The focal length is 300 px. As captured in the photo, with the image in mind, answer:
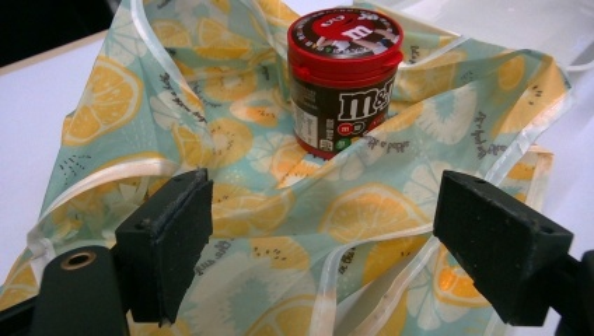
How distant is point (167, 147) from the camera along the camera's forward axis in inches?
5.46

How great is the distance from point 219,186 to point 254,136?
48mm

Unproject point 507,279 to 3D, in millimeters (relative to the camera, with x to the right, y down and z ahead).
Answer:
(49, 26, 70)

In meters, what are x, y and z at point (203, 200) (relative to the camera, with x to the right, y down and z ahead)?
(-0.027, 0.010, 0.091)

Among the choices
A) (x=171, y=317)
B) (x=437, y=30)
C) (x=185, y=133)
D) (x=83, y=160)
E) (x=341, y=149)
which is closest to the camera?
(x=171, y=317)

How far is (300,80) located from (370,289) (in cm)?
11.3

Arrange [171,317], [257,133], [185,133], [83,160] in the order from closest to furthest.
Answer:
[171,317]
[83,160]
[185,133]
[257,133]

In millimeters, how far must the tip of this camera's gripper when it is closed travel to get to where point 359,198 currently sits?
46

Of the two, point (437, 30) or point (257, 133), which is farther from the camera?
point (437, 30)

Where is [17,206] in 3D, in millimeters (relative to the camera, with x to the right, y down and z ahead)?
(-180, 25, 195)

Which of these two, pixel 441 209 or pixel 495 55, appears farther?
pixel 495 55

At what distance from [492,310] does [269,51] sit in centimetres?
21.2

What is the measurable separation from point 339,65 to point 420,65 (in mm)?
106

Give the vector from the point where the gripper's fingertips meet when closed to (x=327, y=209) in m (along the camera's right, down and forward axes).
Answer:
(0.005, 0.014, 0.039)

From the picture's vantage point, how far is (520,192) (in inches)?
6.61

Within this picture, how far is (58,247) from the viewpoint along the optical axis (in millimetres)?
107

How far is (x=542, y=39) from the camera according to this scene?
11.29 inches

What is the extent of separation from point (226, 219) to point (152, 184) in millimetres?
57

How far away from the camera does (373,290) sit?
142 mm

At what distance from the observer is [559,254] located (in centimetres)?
6.3

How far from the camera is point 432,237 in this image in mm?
141

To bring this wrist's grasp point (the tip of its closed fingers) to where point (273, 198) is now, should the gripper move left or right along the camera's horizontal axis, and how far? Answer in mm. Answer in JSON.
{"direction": "left", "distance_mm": 21}

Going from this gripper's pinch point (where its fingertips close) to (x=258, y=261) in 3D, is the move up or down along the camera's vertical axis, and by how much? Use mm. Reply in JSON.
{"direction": "down", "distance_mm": 32}

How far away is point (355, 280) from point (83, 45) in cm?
38.3

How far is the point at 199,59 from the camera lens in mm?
238

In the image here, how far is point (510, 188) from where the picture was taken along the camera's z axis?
171 millimetres
